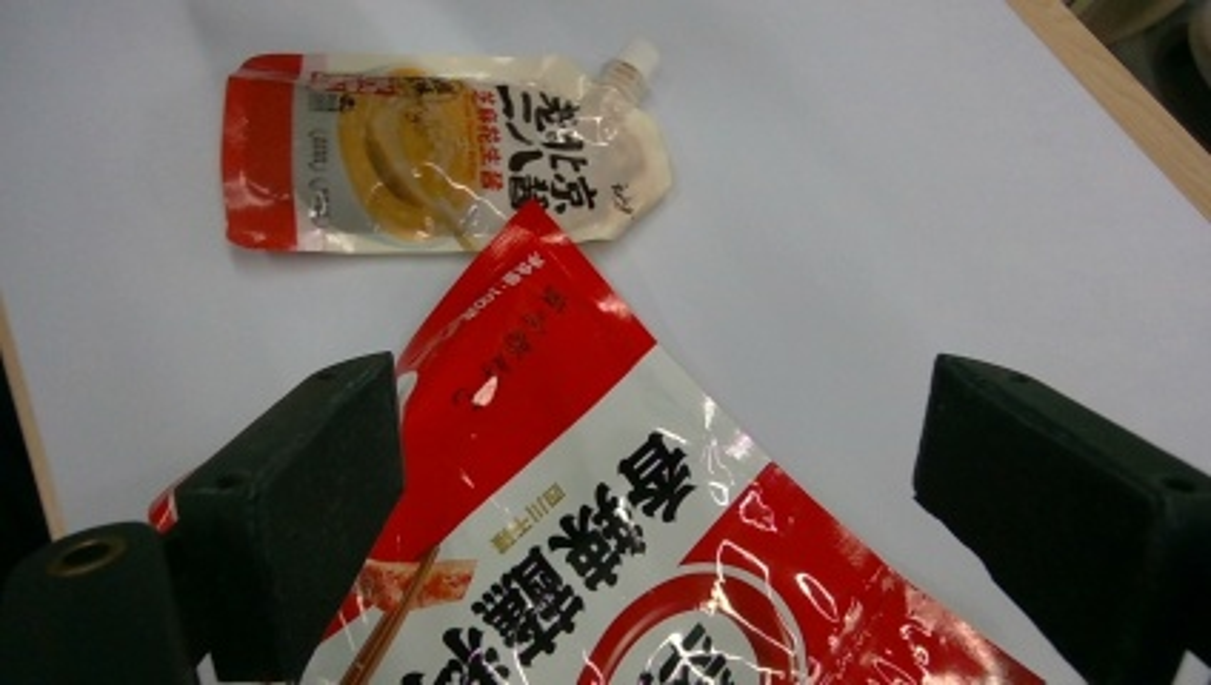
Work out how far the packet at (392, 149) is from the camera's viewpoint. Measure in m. 0.218 m.
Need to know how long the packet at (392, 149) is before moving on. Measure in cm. Maybe 16.2 cm.
